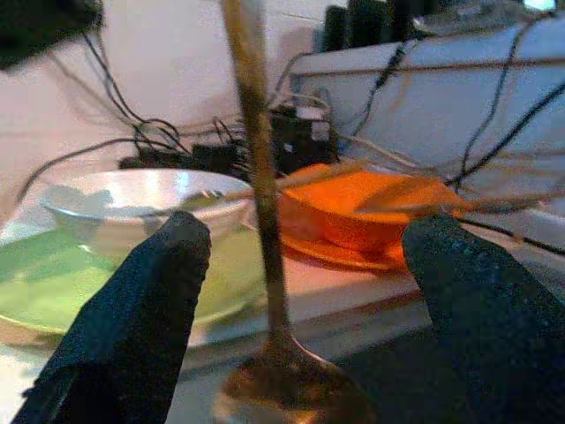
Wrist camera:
(1) How far off is the point at column 403, row 92 from whoever took this picture in inches? Format: JSON
Solution: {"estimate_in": 22.5}
(2) Which of these is closer to the viewer: the point at column 461, row 186 or the brownish metal spoon located at column 260, row 177? Format: JSON
Solution: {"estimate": "brownish metal spoon located at column 260, row 177"}
(3) I'd like the distance from the camera to the point at column 488, row 27. Use inches. Format: JSON
Solution: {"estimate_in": 16.1}
(4) Which is closer to where the photo was taken from, the point at column 433, row 315 or the point at column 326, row 212? Format: JSON
Solution: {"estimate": "point at column 433, row 315"}
(5) Where along the depth axis is the point at column 354, row 159, counting from the camera in inches? Format: JSON
Solution: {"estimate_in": 26.0}
